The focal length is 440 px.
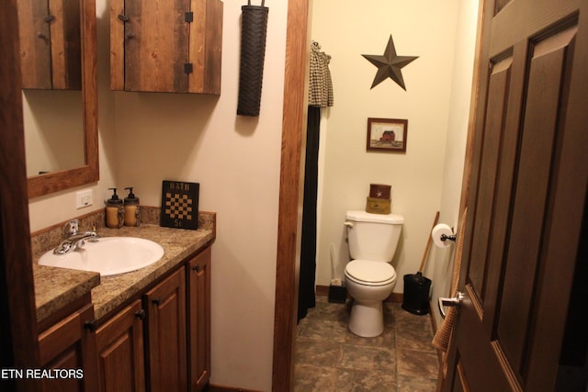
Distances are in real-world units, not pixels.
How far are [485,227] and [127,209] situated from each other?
1676 mm

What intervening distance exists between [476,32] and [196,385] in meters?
2.33

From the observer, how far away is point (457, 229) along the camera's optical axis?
2.50 meters

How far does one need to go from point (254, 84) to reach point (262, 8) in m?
0.33

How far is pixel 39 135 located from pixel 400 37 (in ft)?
8.62

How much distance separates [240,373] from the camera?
2.34 metres

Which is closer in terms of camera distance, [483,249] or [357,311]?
[483,249]

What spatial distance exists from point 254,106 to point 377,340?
6.43 ft

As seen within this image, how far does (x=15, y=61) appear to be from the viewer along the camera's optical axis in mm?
563

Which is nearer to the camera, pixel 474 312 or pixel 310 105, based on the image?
pixel 474 312

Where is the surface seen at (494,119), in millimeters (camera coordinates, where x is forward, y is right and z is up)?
(1111, 509, 193)

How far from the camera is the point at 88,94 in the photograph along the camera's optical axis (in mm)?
1918

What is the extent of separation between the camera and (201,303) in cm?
218

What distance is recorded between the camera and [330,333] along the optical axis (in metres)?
3.17

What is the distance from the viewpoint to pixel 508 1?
1105 millimetres

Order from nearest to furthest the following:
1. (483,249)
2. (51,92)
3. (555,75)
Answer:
(555,75) → (483,249) → (51,92)

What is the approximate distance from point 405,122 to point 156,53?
7.03 feet

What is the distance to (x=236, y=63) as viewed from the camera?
2.06 m

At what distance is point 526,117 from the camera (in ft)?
2.91

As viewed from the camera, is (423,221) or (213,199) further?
(423,221)

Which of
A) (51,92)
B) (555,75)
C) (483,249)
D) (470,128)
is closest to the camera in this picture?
(555,75)

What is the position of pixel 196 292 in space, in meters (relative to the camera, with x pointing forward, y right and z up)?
(2.10, -0.47, -0.46)

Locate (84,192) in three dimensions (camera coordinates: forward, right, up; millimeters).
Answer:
(1987, -947, 17)
